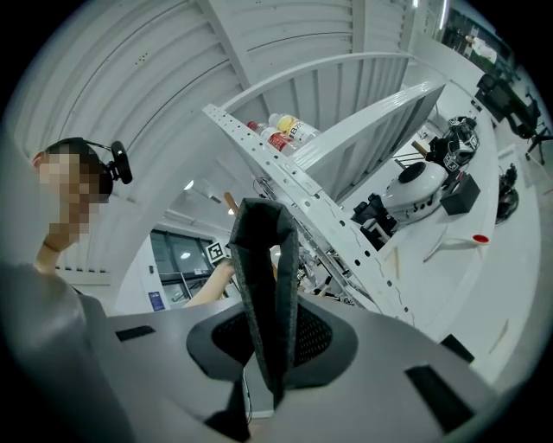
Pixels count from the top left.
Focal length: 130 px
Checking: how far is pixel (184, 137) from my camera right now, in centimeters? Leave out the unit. 104.3
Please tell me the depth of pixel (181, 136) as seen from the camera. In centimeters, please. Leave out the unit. 102.4
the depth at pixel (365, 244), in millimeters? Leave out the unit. 180
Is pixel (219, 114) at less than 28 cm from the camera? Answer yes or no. No.
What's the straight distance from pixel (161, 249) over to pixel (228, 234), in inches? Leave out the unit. 136.5
